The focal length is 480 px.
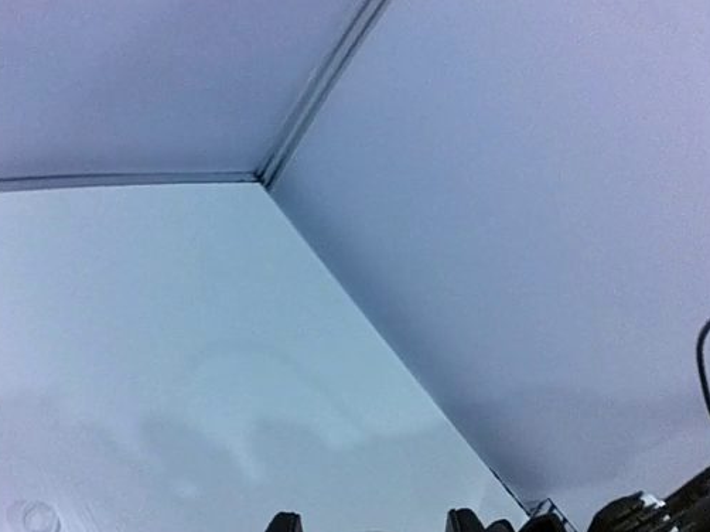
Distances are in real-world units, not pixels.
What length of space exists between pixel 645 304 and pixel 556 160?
0.22m

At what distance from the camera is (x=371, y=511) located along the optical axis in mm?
484

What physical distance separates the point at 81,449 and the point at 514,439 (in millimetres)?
573

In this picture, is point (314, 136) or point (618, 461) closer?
point (618, 461)

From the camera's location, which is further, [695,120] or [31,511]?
[695,120]

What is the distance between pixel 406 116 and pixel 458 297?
0.28m

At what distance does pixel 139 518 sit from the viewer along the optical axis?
349mm

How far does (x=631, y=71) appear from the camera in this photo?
511 millimetres

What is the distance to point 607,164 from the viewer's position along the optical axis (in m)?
0.55

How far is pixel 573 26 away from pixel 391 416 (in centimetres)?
57.0

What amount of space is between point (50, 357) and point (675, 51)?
78.2 cm

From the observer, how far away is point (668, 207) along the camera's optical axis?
507mm

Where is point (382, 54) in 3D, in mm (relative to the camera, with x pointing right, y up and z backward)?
(44, 336, -723)

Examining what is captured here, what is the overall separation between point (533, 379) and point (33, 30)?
30.28 inches

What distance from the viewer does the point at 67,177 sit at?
1.923 feet

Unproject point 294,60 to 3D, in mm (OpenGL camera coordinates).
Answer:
(-94, 322, -712)

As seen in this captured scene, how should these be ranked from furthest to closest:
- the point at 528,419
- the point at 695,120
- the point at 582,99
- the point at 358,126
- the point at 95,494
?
the point at 358,126, the point at 528,419, the point at 582,99, the point at 695,120, the point at 95,494

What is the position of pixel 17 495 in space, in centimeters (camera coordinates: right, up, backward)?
(-27.6, -18.6, -29.9)

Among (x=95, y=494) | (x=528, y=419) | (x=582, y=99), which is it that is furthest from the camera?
(x=528, y=419)

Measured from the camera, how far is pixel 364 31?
73.0 centimetres

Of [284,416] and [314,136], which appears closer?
[284,416]

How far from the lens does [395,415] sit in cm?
61.5

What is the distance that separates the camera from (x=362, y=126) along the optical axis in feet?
2.50
